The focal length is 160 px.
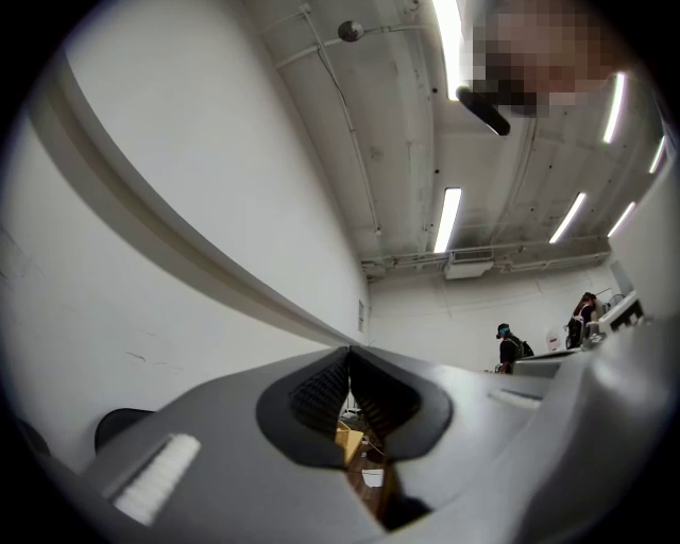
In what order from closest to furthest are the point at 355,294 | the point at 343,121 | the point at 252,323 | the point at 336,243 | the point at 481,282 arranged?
the point at 252,323
the point at 343,121
the point at 336,243
the point at 355,294
the point at 481,282

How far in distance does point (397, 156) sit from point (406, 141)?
0.709 ft

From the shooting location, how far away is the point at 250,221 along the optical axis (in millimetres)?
717

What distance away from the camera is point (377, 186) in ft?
6.906

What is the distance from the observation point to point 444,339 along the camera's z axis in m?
2.892

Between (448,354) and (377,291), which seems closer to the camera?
(448,354)

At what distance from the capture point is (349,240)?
2594mm

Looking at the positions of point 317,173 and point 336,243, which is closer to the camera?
point 317,173

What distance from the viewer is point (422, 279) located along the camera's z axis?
367.5 centimetres

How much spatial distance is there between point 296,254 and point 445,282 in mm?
3703

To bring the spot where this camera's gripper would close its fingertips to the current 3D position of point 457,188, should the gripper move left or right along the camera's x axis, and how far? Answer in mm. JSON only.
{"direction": "right", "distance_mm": 1308}

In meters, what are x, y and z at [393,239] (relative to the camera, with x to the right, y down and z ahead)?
(0.968, -0.600, 2.981)

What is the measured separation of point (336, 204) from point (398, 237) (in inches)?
57.25

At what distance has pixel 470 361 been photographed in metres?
2.535

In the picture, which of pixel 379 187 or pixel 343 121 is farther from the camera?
pixel 379 187

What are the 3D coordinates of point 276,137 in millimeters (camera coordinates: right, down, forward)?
(-486, -971, 915)

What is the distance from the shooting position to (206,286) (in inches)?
24.05

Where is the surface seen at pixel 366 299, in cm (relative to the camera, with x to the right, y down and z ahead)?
(49.3, 62.8, 344.5)

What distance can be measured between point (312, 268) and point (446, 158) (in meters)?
2.309

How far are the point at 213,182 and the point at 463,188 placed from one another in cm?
304.6

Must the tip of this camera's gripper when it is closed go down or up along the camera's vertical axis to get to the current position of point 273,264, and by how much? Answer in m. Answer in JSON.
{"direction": "up", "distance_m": 0.090}

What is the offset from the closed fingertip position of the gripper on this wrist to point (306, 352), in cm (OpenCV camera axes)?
(-35.1, 70.5, 125.6)

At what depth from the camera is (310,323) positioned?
1.501 m

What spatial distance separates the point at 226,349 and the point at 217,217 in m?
0.631

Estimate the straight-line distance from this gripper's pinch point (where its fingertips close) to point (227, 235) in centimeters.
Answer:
72.7

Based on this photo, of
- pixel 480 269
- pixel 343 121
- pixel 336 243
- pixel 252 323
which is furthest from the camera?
pixel 480 269

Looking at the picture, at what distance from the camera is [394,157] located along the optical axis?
173.4 cm
